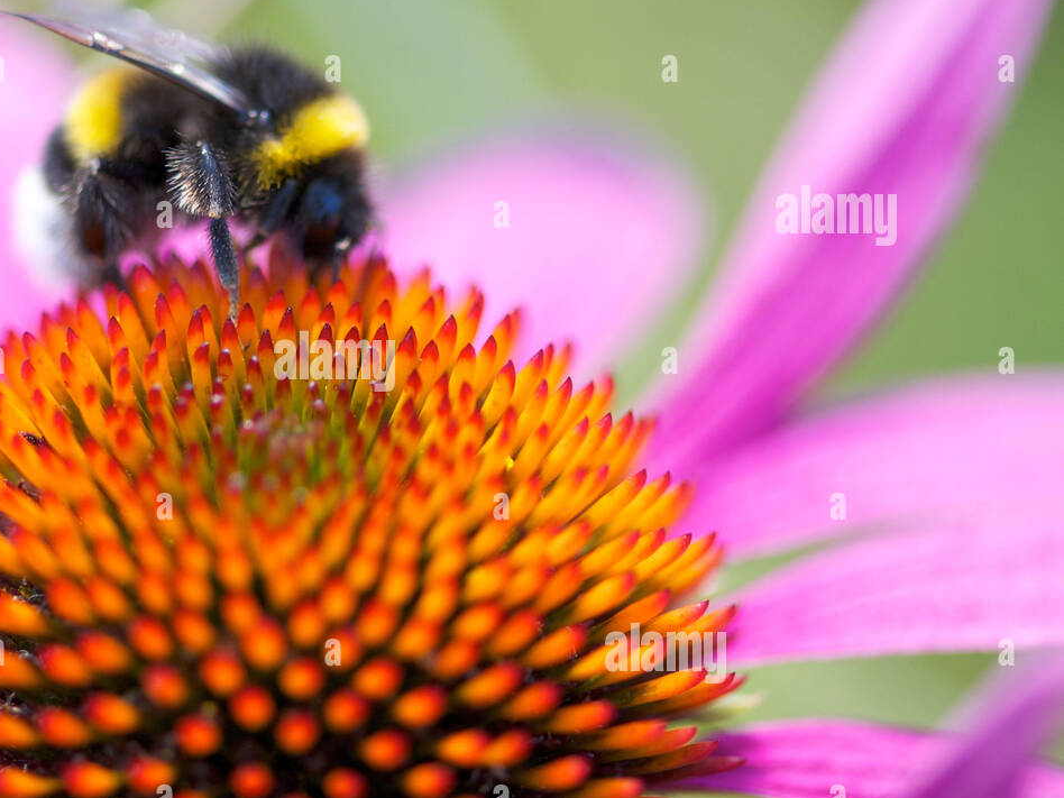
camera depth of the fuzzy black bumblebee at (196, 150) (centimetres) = 9.4
